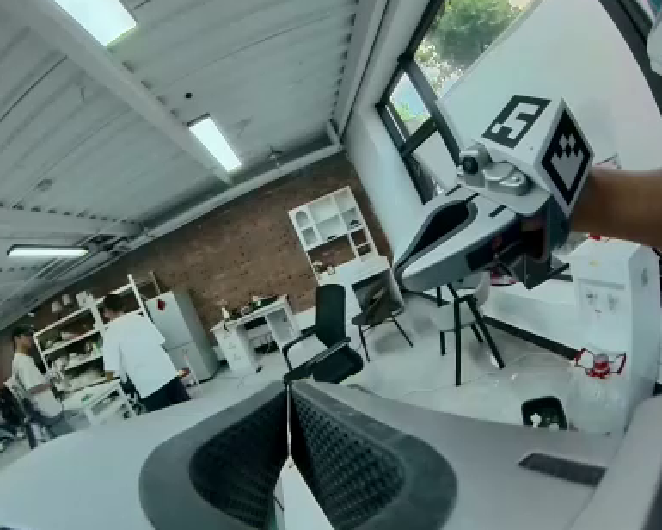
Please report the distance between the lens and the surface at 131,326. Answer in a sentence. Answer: From the viewpoint of this photo, the surface at 131,326 is 2.4 m away.
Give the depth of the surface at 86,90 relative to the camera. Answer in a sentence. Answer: The distance between the camera and the surface at 86,90 comes out to 1.6 m.
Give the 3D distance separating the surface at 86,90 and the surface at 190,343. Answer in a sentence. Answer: The actual distance between the surface at 86,90 and the surface at 190,343 is close to 5.2 m.
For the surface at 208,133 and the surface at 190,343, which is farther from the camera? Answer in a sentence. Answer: Seen from the camera, of the surface at 208,133 and the surface at 190,343 the further one is the surface at 190,343.
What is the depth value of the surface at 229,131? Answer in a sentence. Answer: The range from the camera to the surface at 229,131 is 4.1 m.
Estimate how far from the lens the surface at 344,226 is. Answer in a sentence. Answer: In this image, the depth of the surface at 344,226 is roughly 6.1 m.
